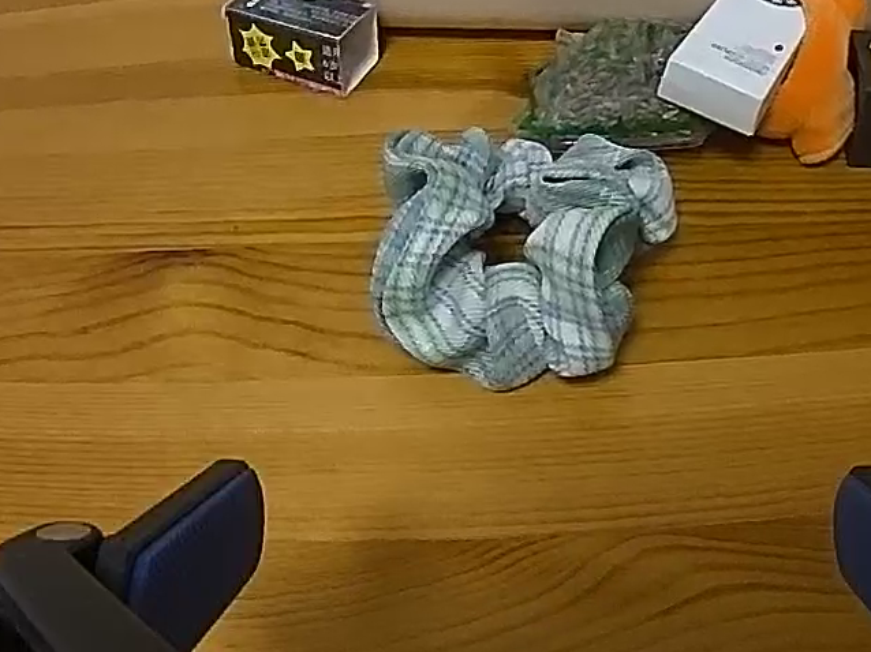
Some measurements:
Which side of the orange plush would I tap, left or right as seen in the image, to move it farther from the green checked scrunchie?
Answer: left
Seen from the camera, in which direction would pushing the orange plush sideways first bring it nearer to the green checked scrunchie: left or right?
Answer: left
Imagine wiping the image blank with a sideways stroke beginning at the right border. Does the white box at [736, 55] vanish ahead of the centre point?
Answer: yes
